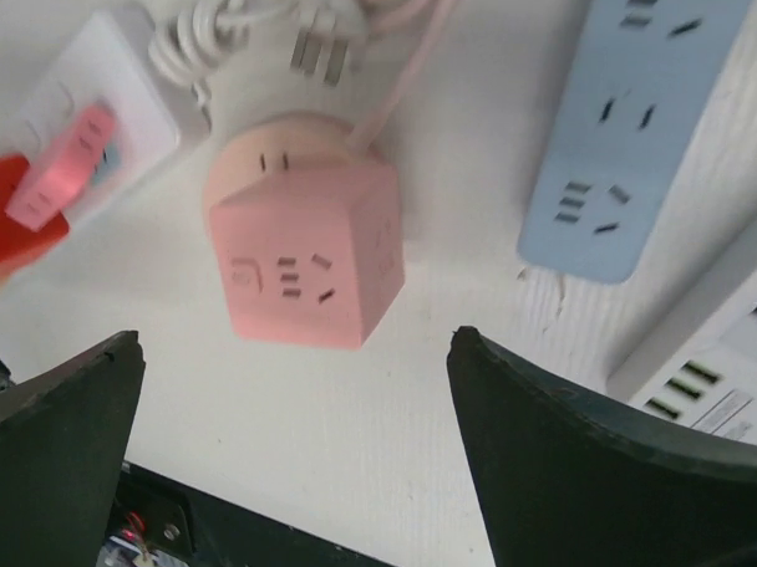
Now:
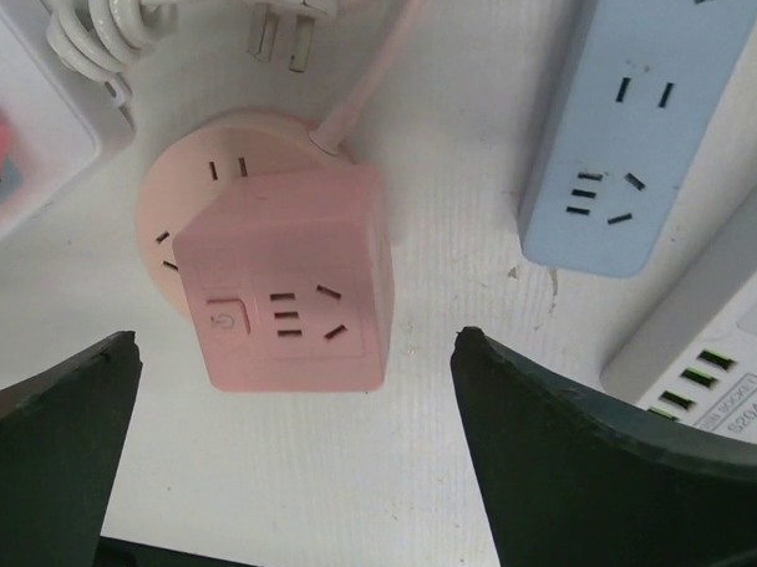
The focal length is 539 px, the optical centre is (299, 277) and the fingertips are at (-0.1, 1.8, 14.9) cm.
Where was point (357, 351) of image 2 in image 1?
[342, 314]
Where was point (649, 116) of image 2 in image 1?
[631, 134]
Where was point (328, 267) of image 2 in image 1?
[322, 241]
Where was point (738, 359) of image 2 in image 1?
[725, 375]
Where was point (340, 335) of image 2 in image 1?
[329, 298]
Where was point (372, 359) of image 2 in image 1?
[354, 323]
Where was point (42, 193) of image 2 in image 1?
[135, 173]
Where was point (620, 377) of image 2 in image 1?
[619, 384]
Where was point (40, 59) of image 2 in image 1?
[142, 67]
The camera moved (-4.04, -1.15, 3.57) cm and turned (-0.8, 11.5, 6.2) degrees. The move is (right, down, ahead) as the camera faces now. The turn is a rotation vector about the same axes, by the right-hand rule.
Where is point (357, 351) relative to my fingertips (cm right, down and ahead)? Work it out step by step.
Same point in image 1: (342, 314)
Lens distortion: small
Without the rotation = (342, 314) rotated by (0.8, -11.5, -6.2) degrees = (237, 308)
Shift in x = 237 − 357 = -120 px
Pixels from centre = 237 − 299 = -62 px
Depth = (focal length × move right − pixels from centre × move ahead) / shift = (539 × (-4.04) − (-62) × 3.57) / (-120) = (-2177.56 − (-221.34)) / (-120) = -1956.22 / (-120) = 16.3 cm
Right of the camera = (x − centre x) × depth / focal length = (357 − 299) × 16.3 / 539 = 1.8 cm
Down from the camera = (y − centre y) × depth / focal length = (351 − 277) × 16.3 / 539 = 2.2 cm
Offset = (right, down, depth) − fingertips = (1.8, 2.2, 16.3) − (-0.1, 1.8, 14.9) = (1.9, 0.4, 1.4) cm
If I closed now, would that point be between the fingertips? maybe
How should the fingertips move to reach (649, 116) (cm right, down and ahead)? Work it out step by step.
Same point in image 1: (631, 134)
Lens distortion: small
Without the rotation = (631, 134) rotated by (0.8, -11.5, -6.2) degrees = (482, 113)
Shift in x = 482 − 649 = -167 px
Pixels from centre = 482 − 299 = 183 px
Depth = (focal length × move right − pixels from centre × move ahead) / shift = (539 × (-4.04) − 183 × 3.57) / (-167) = (-2177.56 − 653.31) / (-167) = -2830.87 / (-167) = 17.0 cm
Right of the camera = (x − centre x) × depth / focal length = (649 − 299) × 17.0 / 539 = 11.0 cm
Down from the camera = (y − centre y) × depth / focal length = (116 − 277) × 17.0 / 539 = -5.1 cm
Offset = (right, down, depth) − fingertips = (11.0, -5.1, 17.0) − (-0.1, 1.8, 14.9) = (11.1, -6.9, 2.1) cm
If I closed now, would that point be between the fingertips? no
